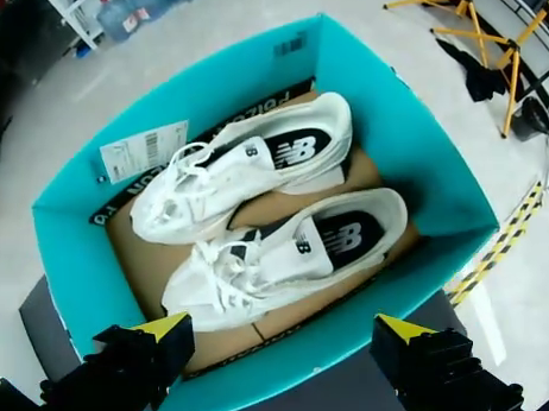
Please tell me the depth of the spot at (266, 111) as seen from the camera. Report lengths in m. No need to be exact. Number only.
0.35
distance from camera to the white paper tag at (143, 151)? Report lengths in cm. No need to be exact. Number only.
27
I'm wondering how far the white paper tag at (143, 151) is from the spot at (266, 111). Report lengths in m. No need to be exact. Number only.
0.18
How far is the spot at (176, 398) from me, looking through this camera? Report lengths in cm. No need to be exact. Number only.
21
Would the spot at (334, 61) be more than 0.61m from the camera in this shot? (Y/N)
N
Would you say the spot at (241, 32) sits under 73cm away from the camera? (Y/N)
N
